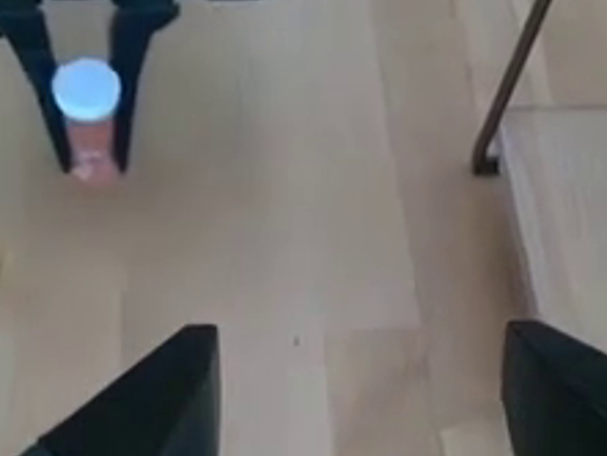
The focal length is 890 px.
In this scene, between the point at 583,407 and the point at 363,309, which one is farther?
the point at 363,309

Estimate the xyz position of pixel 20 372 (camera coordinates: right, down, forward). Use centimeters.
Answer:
(-12.6, 6.4, 39.4)

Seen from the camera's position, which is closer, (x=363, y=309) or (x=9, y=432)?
(x=9, y=432)

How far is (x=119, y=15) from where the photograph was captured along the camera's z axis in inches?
15.01

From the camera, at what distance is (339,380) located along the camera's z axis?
1.315 ft

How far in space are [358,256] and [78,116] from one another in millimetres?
149

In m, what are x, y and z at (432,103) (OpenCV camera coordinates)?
(0.069, -0.067, 0.479)

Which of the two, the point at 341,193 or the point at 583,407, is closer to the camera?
the point at 583,407

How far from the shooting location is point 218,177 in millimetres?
448

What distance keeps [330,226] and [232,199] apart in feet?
0.167

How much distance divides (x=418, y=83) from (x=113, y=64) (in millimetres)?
174

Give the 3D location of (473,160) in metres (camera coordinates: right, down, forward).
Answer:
(0.086, -0.035, 0.457)

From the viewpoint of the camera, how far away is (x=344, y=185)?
451 mm

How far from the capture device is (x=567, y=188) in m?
0.403

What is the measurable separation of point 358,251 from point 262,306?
5.5 centimetres

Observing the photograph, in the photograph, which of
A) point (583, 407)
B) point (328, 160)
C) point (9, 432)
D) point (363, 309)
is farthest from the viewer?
point (328, 160)

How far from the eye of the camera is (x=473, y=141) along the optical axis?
46.9cm

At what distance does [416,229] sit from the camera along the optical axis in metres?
0.441

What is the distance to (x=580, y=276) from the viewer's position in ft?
1.253

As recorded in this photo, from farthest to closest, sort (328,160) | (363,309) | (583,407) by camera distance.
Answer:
(328,160) → (363,309) → (583,407)

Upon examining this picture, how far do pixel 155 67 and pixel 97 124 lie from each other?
0.117m

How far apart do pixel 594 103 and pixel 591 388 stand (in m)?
0.428

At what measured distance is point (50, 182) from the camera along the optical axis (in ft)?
1.449
